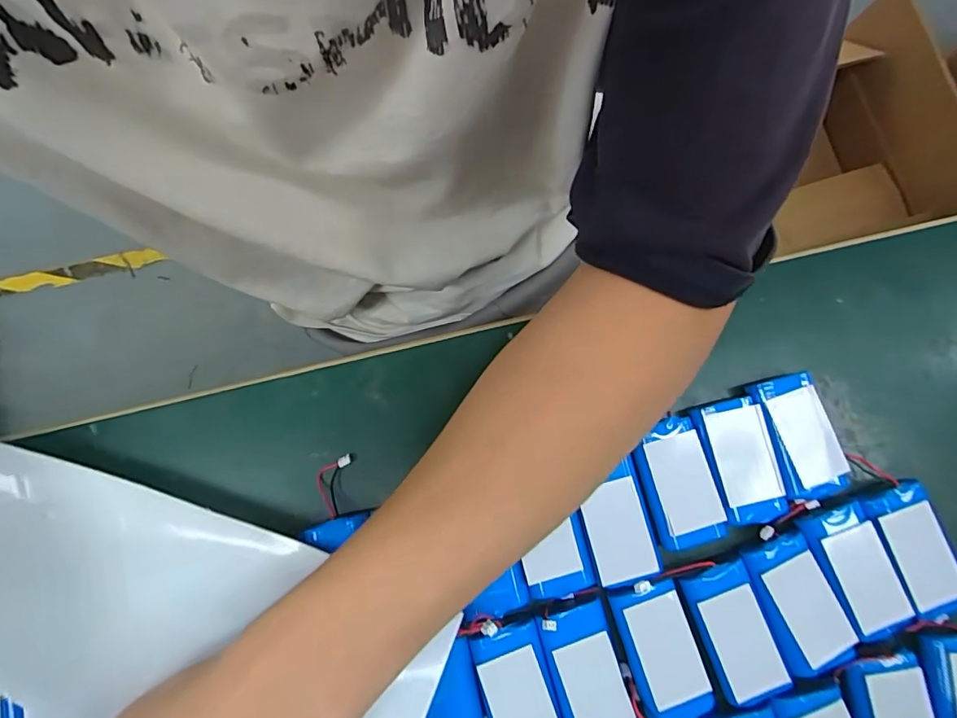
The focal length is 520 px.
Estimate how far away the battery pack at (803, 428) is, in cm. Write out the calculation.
Edges: (776, 377), (826, 497)
True size ≈ 7.2 cm
Size in the image = sqrt((826 - 776)^2 + (497 - 377)^2) = 130 px
Depth = focal length * true size / size in the image = 520 * 7.2 / 130 = 28.8 cm
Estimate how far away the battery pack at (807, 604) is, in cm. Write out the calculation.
Edges: (770, 541), (830, 669)
True size ≈ 7.4 cm
Size in the image = sqrt((830 - 770)^2 + (669 - 541)^2) = 141 px
Depth = focal length * true size / size in the image = 520 * 7.4 / 141 = 27.3 cm
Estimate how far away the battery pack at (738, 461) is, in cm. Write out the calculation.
Edges: (721, 400), (767, 522)
True size ≈ 7.2 cm
Size in the image = sqrt((767 - 721)^2 + (522 - 400)^2) = 130 px
Depth = focal length * true size / size in the image = 520 * 7.2 / 130 = 28.8 cm
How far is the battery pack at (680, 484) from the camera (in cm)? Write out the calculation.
Edges: (660, 421), (702, 545)
True size ≈ 7.2 cm
Size in the image = sqrt((702 - 660)^2 + (545 - 421)^2) = 131 px
Depth = focal length * true size / size in the image = 520 * 7.2 / 131 = 28.6 cm
